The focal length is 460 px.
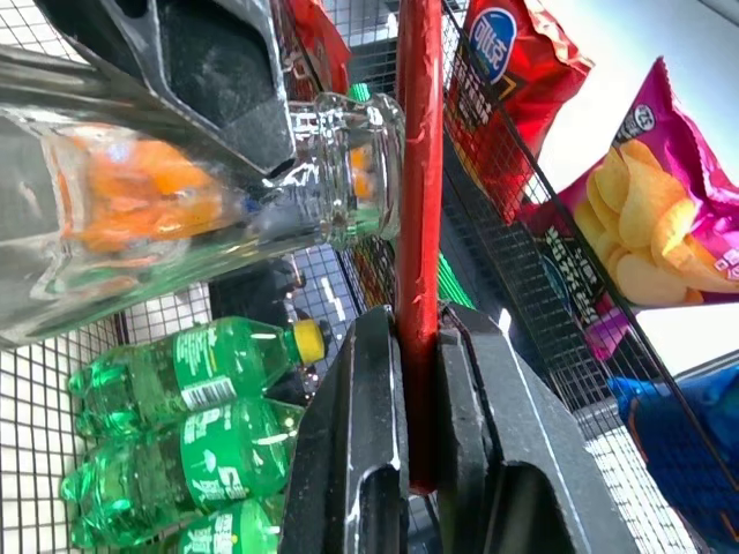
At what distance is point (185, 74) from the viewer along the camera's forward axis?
2.50 inches

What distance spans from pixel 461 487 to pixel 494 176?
0.37 meters

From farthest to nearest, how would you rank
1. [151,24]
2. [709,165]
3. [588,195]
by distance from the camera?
1. [588,195]
2. [709,165]
3. [151,24]

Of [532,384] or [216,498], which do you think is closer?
[532,384]

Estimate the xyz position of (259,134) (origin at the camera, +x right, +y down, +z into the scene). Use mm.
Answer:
(-16, -22, 71)

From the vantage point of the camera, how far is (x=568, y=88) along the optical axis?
31.1cm

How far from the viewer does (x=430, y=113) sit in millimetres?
70

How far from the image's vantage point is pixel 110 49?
6.2 centimetres

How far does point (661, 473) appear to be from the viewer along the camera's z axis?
30.2cm

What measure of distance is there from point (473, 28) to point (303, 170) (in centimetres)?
33.8

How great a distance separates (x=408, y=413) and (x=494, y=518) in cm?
2.0

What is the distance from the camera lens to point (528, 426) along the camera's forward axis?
0.06 m

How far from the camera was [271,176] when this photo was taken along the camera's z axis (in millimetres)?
82

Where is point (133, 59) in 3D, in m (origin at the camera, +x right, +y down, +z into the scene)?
(-0.031, -0.030, 0.061)

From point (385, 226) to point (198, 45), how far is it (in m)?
0.06

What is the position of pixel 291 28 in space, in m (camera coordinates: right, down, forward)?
(-0.049, -0.167, 0.306)

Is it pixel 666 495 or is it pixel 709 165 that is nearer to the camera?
pixel 709 165

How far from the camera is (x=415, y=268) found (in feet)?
0.24

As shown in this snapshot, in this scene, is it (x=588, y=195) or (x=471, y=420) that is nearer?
(x=471, y=420)

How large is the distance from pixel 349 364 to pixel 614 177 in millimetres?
254

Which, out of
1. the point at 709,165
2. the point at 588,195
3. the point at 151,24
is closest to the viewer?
the point at 151,24

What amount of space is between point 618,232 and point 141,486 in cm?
31.3

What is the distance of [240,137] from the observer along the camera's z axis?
0.07 m
